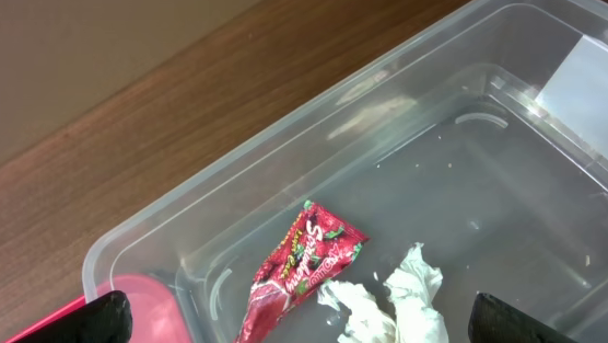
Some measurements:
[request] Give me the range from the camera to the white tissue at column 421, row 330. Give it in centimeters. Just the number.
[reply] 20.3
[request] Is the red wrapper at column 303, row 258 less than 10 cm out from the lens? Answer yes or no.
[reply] No
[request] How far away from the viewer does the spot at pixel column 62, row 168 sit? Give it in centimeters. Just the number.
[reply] 35.1
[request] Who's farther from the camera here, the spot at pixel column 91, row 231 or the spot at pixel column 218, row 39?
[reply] spot at pixel column 218, row 39
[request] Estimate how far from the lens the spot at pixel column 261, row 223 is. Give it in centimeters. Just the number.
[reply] 27.6
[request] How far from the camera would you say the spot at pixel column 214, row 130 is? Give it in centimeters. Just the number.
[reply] 33.8
